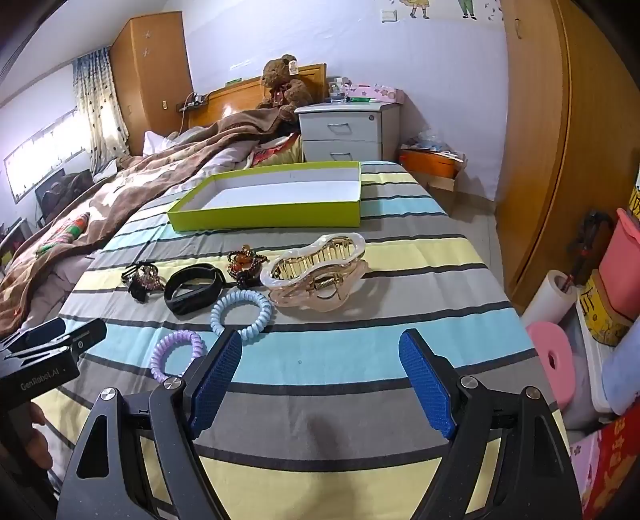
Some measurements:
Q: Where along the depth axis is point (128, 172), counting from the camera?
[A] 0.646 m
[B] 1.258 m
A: B
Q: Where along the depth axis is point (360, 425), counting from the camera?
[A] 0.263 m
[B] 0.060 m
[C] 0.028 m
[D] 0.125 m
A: D
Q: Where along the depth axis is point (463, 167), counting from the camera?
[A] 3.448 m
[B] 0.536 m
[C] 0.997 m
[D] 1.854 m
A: C
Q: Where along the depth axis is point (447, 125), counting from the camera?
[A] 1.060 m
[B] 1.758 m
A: A
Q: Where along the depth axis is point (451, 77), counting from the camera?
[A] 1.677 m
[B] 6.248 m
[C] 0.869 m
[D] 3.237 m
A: C
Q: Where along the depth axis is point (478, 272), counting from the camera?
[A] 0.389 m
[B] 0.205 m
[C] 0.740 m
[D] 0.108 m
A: B
